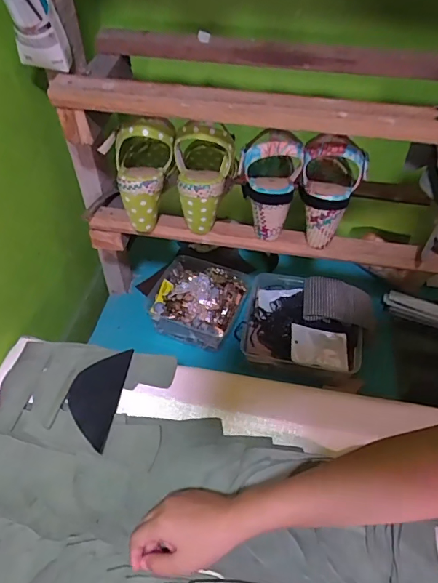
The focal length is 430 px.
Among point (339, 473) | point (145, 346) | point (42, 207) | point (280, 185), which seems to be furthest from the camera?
point (145, 346)

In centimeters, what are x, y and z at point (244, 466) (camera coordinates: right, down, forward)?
(3.0, 21.0, 51.2)

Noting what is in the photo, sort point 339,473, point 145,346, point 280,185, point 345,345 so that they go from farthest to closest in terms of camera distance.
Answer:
point 145,346
point 345,345
point 280,185
point 339,473

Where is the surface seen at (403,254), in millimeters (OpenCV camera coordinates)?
(262, -53, 609)

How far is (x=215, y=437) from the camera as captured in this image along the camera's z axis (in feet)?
1.778

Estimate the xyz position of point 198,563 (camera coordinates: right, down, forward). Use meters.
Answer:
(-0.019, 0.252, 0.394)

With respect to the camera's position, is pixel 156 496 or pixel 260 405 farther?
pixel 260 405

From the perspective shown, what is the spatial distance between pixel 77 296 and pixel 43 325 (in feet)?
0.387

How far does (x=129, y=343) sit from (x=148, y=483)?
0.337 meters

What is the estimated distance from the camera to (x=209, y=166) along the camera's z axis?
0.710 metres

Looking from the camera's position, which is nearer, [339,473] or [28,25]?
[339,473]

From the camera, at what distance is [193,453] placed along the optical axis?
0.525 metres

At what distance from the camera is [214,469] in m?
0.512

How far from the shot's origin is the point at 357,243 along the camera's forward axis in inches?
23.87

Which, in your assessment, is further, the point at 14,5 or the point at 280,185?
the point at 280,185

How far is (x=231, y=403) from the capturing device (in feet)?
1.845

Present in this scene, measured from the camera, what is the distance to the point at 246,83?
29.78 inches

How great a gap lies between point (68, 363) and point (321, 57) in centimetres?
53.8

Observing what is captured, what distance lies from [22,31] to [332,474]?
1.850 ft

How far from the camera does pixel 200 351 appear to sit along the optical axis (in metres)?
0.796

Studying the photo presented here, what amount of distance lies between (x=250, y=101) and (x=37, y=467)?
0.495m

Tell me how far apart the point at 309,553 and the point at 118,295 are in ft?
1.897

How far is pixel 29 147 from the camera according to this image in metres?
0.601
